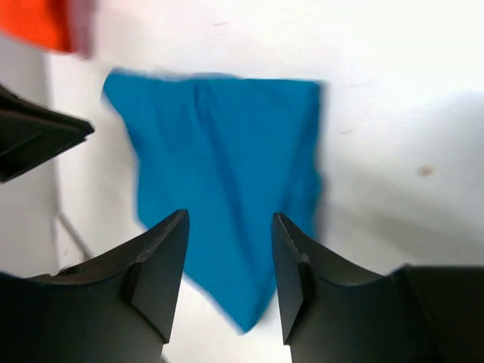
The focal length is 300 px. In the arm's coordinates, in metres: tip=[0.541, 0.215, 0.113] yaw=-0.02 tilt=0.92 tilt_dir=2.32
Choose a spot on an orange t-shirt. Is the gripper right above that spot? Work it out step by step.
Orange t-shirt: at (38, 22)
Going straight down, the gripper lands at: (326, 180)
Offset right in the picture ≈ -0.415 m
Offset up in the picture ≈ 0.159 m
Picture right, in the arm's axes = (cos(yaw), sin(yaw)) = (cos(-0.02), sin(-0.02)) = (1.000, -0.020)
Picture up, in the arm's axes = (-sin(yaw), cos(yaw)) = (0.020, 1.000)
Move = offset right × picture right + offset up × picture up = -0.415 × (1.000, -0.020) + 0.159 × (0.020, 1.000) = (-0.412, 0.167) m
Target = tip + move = (0.541, 0.215) + (-0.412, 0.167) = (0.129, 0.382) m
Length of the move = √((-0.412)² + 0.167²) = 0.445 m
Lined up (within 0.02 m)? 0.445 ≥ 0.02, so no
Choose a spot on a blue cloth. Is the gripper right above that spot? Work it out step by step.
Blue cloth: at (224, 145)
Going straight down, the gripper lands at: (326, 180)
Offset right in the picture ≈ -0.090 m
Offset up in the picture ≈ 0.018 m
Picture right, in the arm's axes = (cos(yaw), sin(yaw)) = (cos(-0.02), sin(-0.02)) = (1.000, -0.020)
Picture up, in the arm's axes = (-sin(yaw), cos(yaw)) = (0.020, 1.000)
Move = offset right × picture right + offset up × picture up = -0.090 × (1.000, -0.020) + 0.018 × (0.020, 1.000) = (-0.090, 0.020) m
Target = tip + move = (0.541, 0.215) + (-0.090, 0.020) = (0.451, 0.235) m
Length of the move = √((-0.090)² + 0.020²) = 0.092 m
Lined up (within 0.02 m)? 0.092 ≥ 0.02, so no
